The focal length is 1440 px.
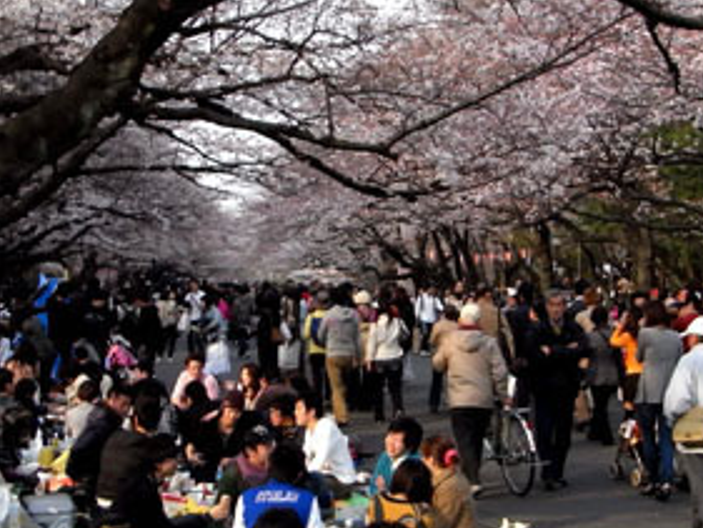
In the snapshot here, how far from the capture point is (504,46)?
25751mm

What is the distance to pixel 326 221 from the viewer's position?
49943mm

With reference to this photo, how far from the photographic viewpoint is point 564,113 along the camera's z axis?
87.9 feet

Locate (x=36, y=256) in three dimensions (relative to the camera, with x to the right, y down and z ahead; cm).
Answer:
(-907, -25, 4327)

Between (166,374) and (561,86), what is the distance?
10473 millimetres

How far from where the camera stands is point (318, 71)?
54.9ft

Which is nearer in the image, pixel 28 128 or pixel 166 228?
pixel 28 128

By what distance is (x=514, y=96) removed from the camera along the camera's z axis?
2617 cm

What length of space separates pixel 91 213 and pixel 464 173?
15342mm

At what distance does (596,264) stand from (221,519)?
131ft

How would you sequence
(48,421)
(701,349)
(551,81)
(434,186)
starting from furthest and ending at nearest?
(551,81) → (434,186) → (48,421) → (701,349)

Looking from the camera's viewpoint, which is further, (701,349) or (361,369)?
(361,369)

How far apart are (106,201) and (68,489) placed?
32058 millimetres

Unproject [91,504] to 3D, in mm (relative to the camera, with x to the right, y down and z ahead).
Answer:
(-1712, 1591, 9955)

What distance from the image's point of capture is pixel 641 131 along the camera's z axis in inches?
1094

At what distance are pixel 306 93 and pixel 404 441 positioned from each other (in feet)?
40.3

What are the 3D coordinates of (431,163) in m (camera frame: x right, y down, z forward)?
(1.45, -1.82, 26.17)

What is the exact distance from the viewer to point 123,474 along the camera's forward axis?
8.55 metres

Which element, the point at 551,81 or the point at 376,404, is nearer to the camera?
the point at 376,404

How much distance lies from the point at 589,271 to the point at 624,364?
3480cm

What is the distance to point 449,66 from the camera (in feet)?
78.5

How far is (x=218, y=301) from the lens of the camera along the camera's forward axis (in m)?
42.9

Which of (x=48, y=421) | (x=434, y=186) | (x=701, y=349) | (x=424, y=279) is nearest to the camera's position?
(x=701, y=349)
